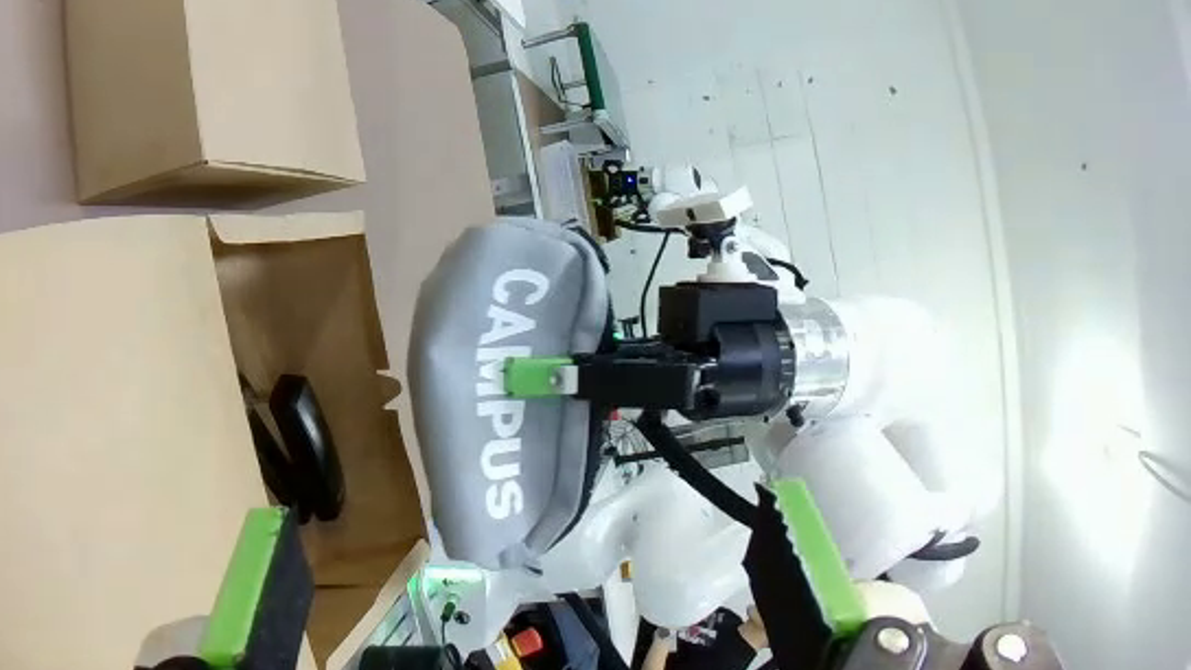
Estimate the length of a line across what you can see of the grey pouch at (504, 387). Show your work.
Actual span: about 20.9 cm
Opposite edges: (489, 568), (519, 219)
Apparent span = sqrt((519 - 489)^2 + (568 - 219)^2) = 350 px
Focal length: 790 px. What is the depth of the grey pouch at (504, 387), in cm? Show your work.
Depth = focal length * actual span / apparent span = 790 * 20.9 / 350 = 47.2 cm
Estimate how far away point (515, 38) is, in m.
2.032
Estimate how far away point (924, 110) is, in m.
3.124
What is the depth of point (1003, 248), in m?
2.993
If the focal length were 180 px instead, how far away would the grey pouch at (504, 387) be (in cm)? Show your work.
Depth = focal length * actual span / apparent span = 180 * 20.9 / 350 = 10.7 cm
